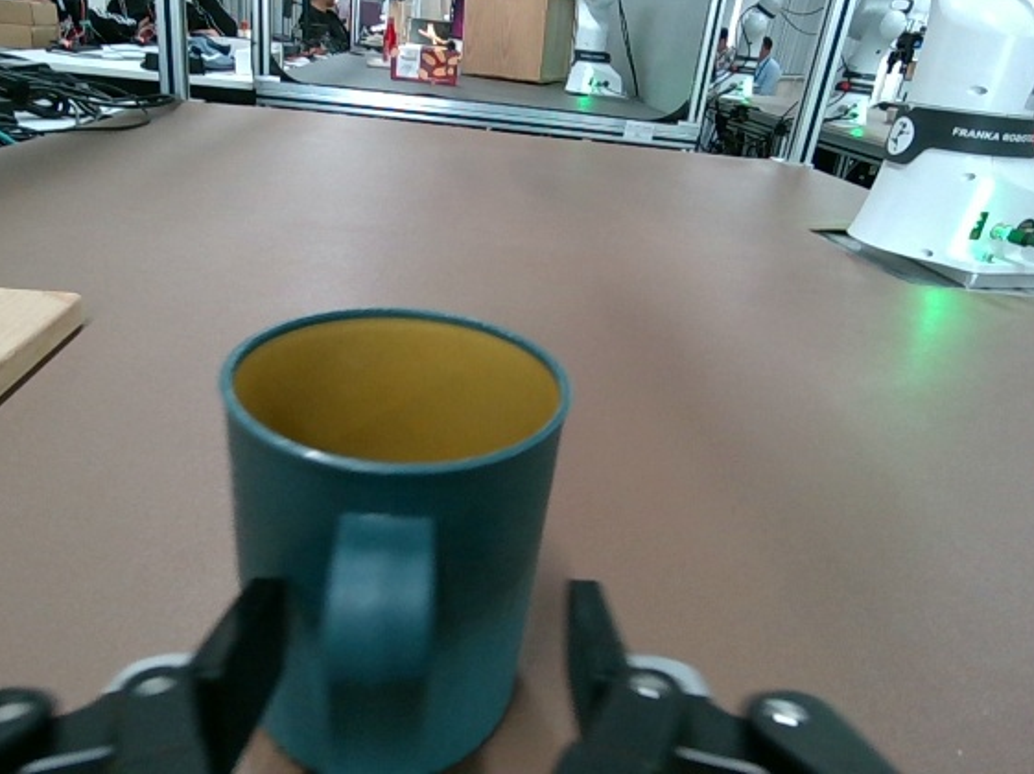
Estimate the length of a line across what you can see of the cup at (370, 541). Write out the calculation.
Actual size ~ 6.9 cm
Endpoints: (236, 541), (539, 541)
Size in the image = 539 - 236 = 303 px
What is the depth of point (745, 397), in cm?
39.7
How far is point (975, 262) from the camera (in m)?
0.649
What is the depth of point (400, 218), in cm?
68.2
